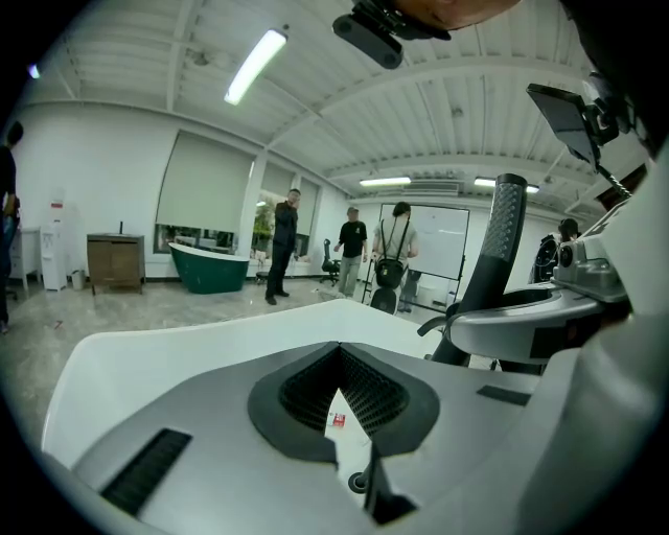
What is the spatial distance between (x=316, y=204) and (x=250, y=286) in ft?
8.472

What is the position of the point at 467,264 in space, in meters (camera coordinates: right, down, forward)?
(2.877, 0.002, 2.879)

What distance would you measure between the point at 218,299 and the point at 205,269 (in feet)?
1.421

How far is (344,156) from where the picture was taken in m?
2.807

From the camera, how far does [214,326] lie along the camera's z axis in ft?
1.592

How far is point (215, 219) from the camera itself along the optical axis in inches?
91.34

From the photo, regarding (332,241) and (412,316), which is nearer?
(412,316)

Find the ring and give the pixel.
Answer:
(358, 482)

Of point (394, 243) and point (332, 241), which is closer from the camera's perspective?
point (394, 243)

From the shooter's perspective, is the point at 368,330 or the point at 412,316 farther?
the point at 412,316

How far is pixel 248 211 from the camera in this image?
2.589 metres

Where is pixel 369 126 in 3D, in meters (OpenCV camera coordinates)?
(0.485, -2.043, 1.864)

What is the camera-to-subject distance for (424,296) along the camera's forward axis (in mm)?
2913

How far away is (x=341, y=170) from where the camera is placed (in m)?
3.297

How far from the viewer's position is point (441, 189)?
2708mm

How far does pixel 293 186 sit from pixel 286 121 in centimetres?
141.6

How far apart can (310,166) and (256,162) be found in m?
1.192

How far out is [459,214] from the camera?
1.559 m
